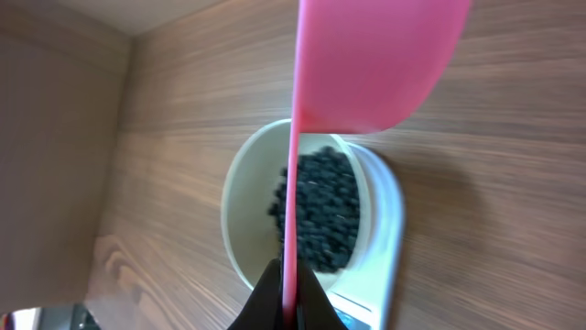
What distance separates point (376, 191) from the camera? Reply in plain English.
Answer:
0.274 m from the camera.
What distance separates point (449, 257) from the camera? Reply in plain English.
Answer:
0.270 m from the camera.
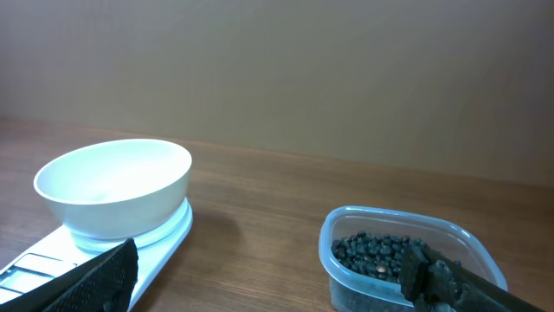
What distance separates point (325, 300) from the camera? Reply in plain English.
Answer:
0.300 m from the camera.
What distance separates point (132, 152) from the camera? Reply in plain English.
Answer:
0.406 m from the camera.
